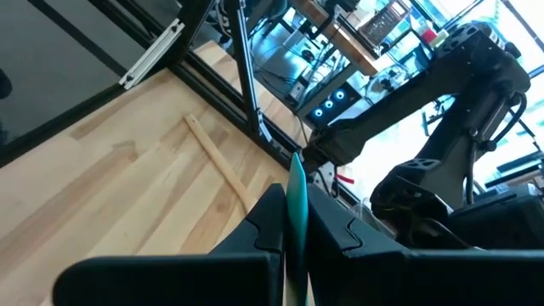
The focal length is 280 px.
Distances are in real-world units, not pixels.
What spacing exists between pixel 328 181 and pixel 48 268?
51.5cm

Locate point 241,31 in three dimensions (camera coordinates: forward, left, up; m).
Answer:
(0.467, 0.049, 0.201)

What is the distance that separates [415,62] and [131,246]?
13.846ft

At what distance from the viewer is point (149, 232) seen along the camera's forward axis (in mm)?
383

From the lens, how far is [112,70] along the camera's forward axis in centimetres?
48.5

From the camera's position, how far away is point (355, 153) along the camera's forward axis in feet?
1.766

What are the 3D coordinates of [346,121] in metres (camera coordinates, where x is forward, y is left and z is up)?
(0.526, -0.144, 0.056)

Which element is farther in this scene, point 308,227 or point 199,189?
point 199,189

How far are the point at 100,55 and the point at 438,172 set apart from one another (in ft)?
1.847

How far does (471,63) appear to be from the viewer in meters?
0.346

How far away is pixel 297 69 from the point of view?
2277 mm

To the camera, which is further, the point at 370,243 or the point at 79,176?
the point at 79,176

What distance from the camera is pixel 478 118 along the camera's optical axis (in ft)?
0.996

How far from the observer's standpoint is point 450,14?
359.4 centimetres

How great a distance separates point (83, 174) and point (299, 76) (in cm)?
198.8

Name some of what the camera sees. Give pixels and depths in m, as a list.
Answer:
- teal spatula [297, 200]: 0.082 m

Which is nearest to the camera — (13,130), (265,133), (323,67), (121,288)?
(121,288)

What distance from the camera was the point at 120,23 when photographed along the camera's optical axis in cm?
53.5
